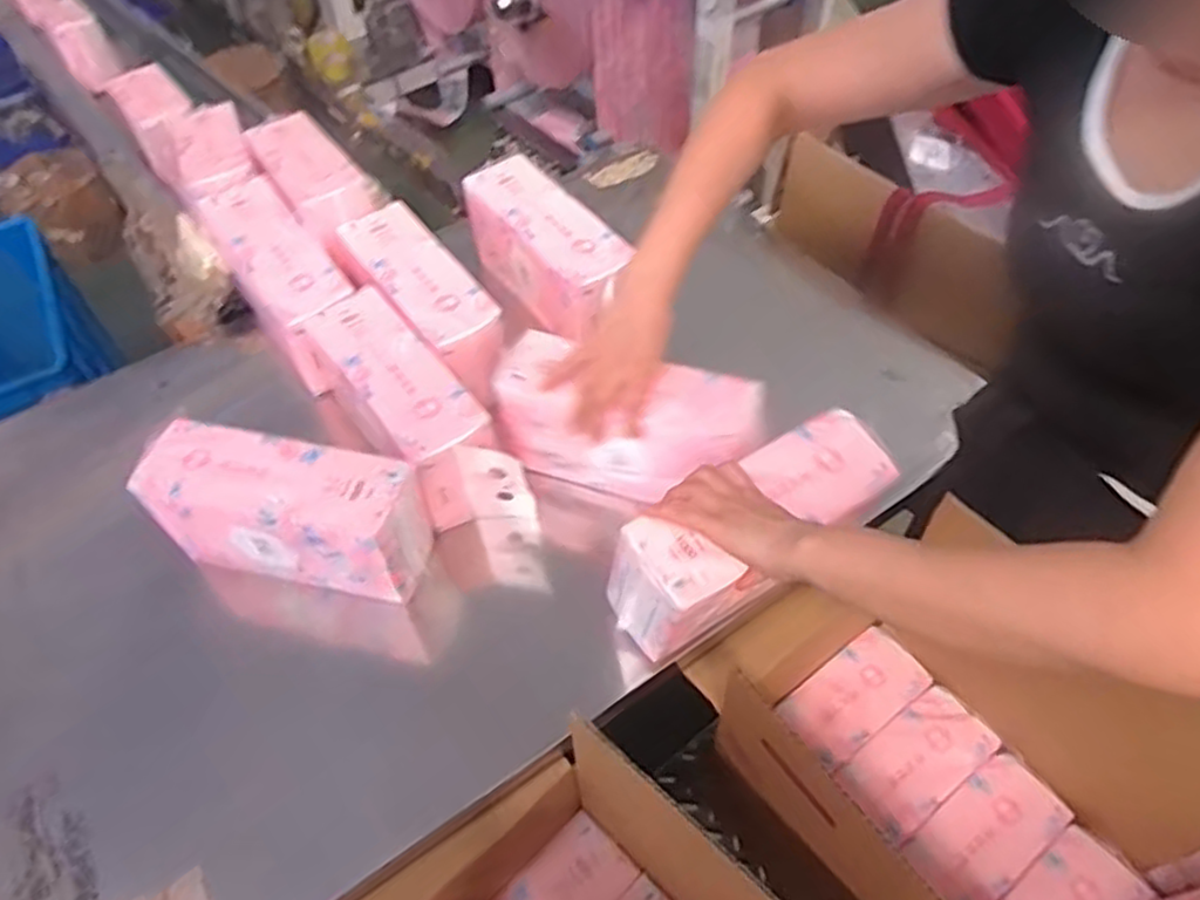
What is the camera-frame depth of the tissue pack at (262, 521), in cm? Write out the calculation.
Edge pixels: (129, 475), (434, 540)
Real size parallel to the image plane ≈ 30.8 cm
Size in pixels = sqrt((434 - 129)^2 + (540 - 475)^2) = 312 px
Focal length ≈ 800 px
Distance from the camera = focal length * real size / size in pixels = 800 * 30.8 / 312 = 79.0 cm
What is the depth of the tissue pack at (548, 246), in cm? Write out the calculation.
Edge pixels: (462, 181), (600, 297)
Real size parallel to the image plane ≈ 22.8 cm
Size in pixels = sqrt((600 - 462)^2 + (297 - 181)^2) = 180 px
Distance from the camera = focal length * real size / size in pixels = 800 * 22.8 / 180 = 101.3 cm
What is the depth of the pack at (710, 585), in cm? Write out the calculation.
Edge pixels: (615, 618), (877, 440)
Real size parallel to the image plane ≈ 28.9 cm
Size in pixels = sqrt((877 - 615)^2 + (618 - 440)^2) = 317 px
Distance from the camera = focal length * real size / size in pixels = 800 * 28.9 / 317 = 72.9 cm
